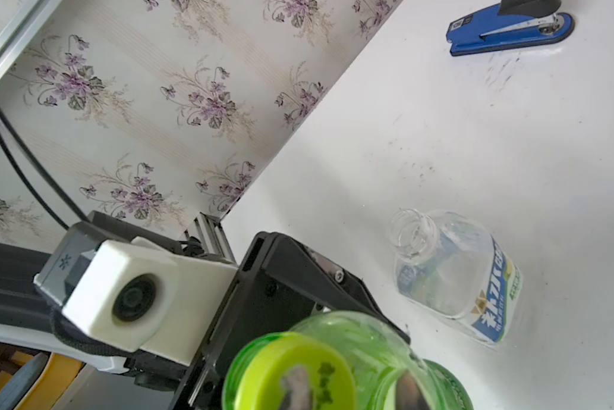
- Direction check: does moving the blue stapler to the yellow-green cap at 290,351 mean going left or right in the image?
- left
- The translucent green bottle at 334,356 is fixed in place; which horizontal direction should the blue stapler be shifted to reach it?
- left
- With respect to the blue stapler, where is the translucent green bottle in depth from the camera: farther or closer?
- closer
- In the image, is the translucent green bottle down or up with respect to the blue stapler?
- down
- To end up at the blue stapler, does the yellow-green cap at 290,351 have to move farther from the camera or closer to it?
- farther
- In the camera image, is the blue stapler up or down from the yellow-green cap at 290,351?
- up
